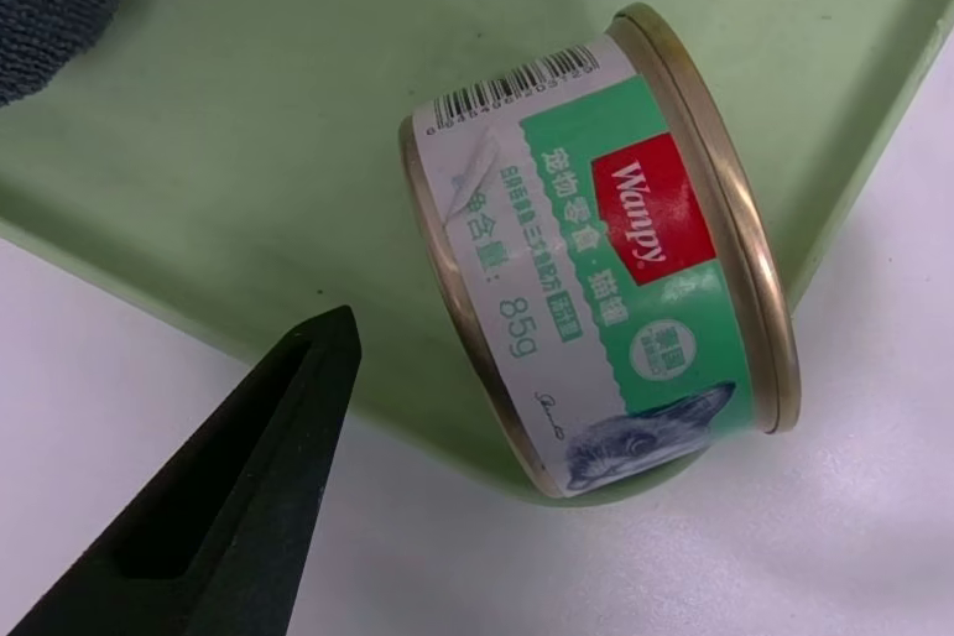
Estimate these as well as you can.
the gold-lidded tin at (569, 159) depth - 9.6 cm
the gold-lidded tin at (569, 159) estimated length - 5.7 cm
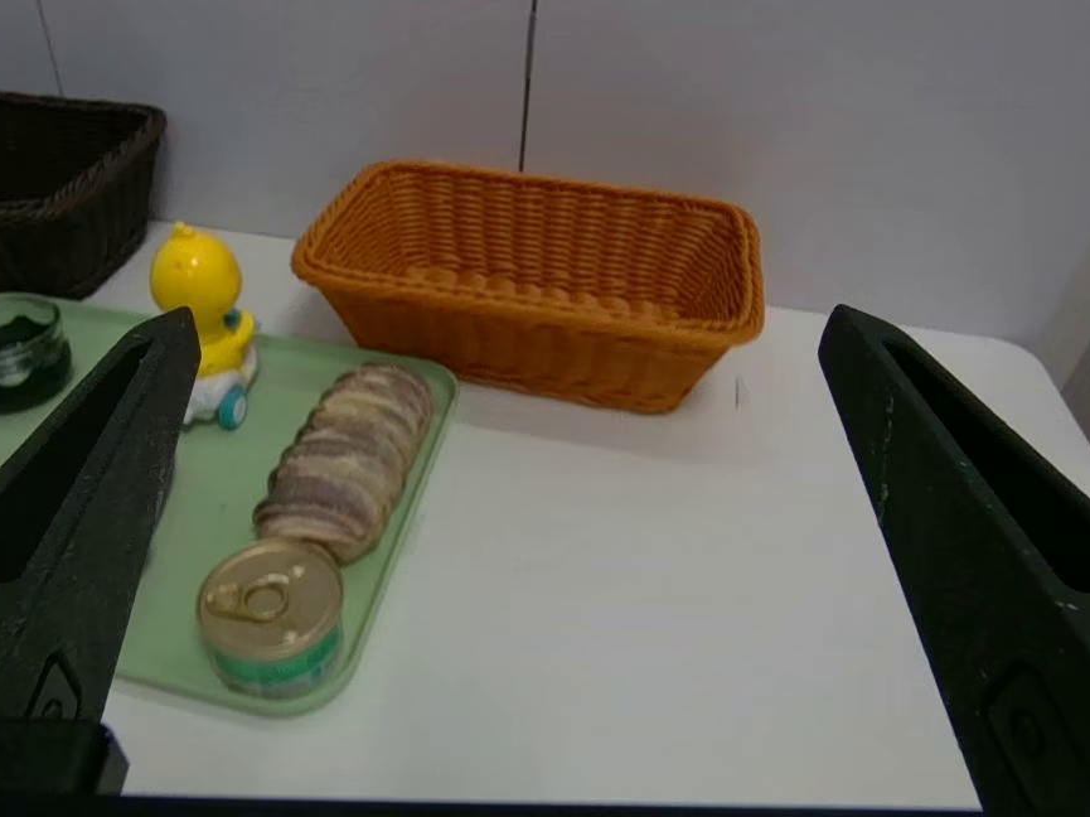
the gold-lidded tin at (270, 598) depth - 36.4 cm
